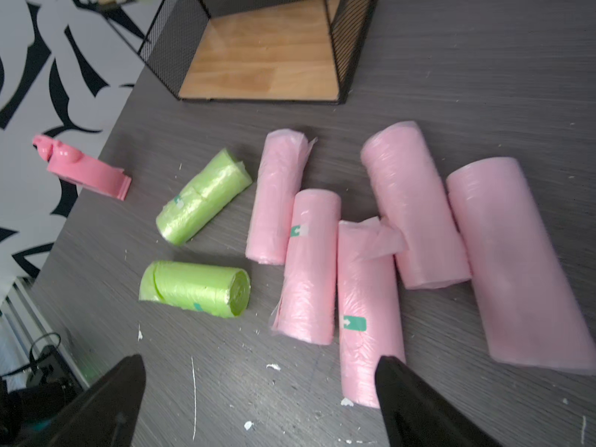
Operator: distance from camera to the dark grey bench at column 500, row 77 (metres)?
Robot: Roughly 0.279 metres from the viewpoint.
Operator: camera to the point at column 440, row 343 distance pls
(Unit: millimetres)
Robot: The camera is 230 millimetres from the point at column 440, row 343.
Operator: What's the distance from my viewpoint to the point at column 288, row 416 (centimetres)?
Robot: Somewhere near 24.6 centimetres.
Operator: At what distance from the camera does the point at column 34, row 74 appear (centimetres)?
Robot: I'd say 40.2 centimetres.
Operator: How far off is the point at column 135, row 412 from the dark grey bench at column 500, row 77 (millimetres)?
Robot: It comes to 376 millimetres.
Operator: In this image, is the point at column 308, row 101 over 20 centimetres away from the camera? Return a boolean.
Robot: True
